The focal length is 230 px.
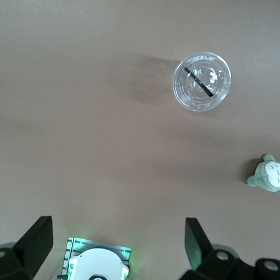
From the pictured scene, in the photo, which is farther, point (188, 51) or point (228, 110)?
point (228, 110)

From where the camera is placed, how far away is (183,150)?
0.577 metres

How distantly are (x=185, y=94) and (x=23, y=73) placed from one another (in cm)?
36.5

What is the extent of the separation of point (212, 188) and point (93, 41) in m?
0.478

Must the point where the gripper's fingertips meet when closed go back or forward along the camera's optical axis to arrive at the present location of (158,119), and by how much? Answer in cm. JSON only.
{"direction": "forward", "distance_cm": 38.4}

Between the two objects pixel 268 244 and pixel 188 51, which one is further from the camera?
pixel 268 244

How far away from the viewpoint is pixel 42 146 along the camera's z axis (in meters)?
0.564

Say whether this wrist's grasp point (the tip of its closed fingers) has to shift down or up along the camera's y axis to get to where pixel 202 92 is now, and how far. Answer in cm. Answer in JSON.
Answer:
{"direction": "up", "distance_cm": 14.4}

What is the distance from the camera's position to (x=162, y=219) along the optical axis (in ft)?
2.143

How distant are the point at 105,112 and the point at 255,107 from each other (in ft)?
1.182

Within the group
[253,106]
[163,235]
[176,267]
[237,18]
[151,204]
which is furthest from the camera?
[176,267]

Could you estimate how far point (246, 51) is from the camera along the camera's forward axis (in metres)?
0.498

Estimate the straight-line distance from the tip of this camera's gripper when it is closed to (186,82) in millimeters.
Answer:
292

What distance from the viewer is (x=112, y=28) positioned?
47.5 centimetres

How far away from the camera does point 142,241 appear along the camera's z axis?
68.0 centimetres

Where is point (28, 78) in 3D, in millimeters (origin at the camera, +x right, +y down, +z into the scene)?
(-254, -139, 506)

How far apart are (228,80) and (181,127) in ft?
0.636

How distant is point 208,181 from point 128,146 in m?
0.239

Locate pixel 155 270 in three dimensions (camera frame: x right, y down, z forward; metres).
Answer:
(0.050, 0.425, 0.726)

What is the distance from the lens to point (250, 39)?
0.489 m

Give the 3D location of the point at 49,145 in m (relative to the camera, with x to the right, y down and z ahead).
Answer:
(-0.229, 0.014, 0.564)

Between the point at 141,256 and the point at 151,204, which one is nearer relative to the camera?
the point at 151,204

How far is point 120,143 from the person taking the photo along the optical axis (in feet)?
1.861

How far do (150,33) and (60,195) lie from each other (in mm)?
469

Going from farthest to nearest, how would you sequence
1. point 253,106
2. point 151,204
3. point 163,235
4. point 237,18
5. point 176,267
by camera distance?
point 176,267
point 163,235
point 151,204
point 253,106
point 237,18

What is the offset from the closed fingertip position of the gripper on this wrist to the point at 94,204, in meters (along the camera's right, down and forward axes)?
(-0.115, 0.120, 0.466)

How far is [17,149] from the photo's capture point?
0.565 metres
